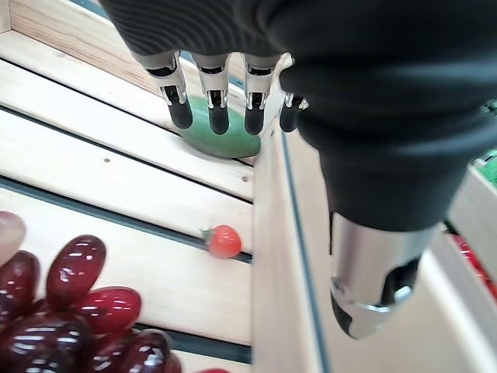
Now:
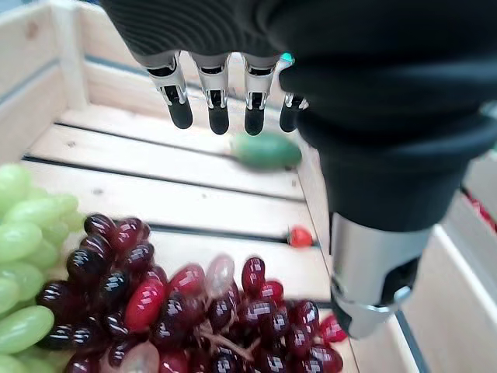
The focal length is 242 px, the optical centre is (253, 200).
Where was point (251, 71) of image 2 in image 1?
on the gripper
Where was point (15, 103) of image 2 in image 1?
out of view
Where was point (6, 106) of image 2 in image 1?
out of view
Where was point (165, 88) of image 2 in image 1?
on the gripper
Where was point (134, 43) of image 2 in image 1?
on the gripper
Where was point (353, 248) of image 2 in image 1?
on the gripper
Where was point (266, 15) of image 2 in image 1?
on the gripper
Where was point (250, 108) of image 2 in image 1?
on the gripper
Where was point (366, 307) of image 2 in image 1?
on the gripper
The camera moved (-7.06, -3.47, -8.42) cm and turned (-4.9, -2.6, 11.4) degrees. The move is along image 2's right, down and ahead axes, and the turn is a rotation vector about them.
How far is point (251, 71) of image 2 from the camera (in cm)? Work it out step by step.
Match in image 1: it moves with the camera, so can't triangulate
Depth: about 13.8 cm
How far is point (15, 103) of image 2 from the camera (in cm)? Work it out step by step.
Match in image 1: out of view, so can't triangulate
Depth: about 24.5 cm
